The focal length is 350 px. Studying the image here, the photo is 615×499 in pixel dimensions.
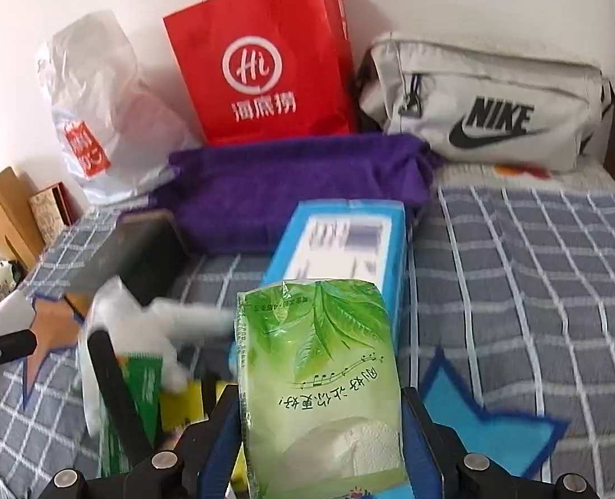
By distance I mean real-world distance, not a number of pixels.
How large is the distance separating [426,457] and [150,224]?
0.32m

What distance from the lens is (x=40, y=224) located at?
81.6cm

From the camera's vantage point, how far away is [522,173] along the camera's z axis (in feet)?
1.28

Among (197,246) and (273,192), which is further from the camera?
(273,192)

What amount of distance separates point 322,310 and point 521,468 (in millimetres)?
155

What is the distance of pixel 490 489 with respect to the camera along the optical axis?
5.4 centimetres

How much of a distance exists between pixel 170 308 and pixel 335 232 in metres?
0.14

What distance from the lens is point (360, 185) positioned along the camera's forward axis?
401mm

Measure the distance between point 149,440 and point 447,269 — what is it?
261 millimetres

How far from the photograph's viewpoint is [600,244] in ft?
0.88

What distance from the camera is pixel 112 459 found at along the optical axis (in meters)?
0.16

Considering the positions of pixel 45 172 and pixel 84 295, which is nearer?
pixel 84 295

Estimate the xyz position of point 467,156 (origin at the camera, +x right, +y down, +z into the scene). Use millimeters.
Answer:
(208, -130, 417)

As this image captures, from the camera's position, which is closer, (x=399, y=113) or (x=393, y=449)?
(x=393, y=449)

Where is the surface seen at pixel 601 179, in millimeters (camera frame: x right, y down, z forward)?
(428, -128, 370)

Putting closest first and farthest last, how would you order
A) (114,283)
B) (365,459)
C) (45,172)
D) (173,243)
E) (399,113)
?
(365,459) < (114,283) < (173,243) < (399,113) < (45,172)

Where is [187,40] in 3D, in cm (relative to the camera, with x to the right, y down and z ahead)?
(-17.1, -30.8, 41.4)

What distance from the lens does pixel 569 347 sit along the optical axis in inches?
7.56

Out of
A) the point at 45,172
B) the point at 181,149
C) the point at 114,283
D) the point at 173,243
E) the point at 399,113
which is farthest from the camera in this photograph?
the point at 45,172

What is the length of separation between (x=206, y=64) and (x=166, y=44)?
0.18 metres

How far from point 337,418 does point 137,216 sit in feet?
1.08

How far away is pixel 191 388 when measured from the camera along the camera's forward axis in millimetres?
205

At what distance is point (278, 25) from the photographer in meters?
0.38
